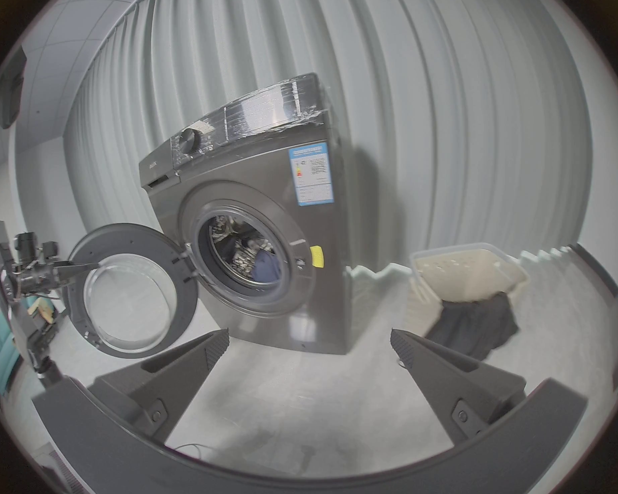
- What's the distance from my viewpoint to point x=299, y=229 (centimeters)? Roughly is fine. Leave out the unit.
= 37
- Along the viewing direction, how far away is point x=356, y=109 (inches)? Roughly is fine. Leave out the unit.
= 25
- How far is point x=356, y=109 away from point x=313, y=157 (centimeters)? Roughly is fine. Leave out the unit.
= 62
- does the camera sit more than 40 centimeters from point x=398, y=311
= yes
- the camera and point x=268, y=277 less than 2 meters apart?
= yes
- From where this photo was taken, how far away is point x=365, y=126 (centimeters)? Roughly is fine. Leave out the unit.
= 66
